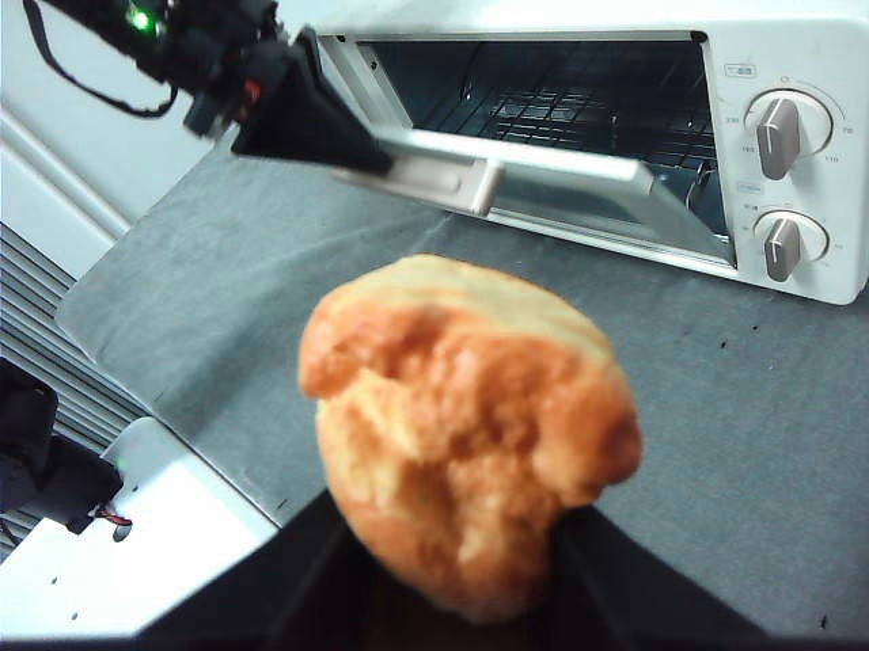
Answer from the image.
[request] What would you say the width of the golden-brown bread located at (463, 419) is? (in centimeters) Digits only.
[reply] 4.7
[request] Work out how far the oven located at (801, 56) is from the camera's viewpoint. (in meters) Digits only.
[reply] 0.243
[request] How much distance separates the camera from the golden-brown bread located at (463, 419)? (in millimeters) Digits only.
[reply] 79
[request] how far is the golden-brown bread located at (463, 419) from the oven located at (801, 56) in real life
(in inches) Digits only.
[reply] 9.7
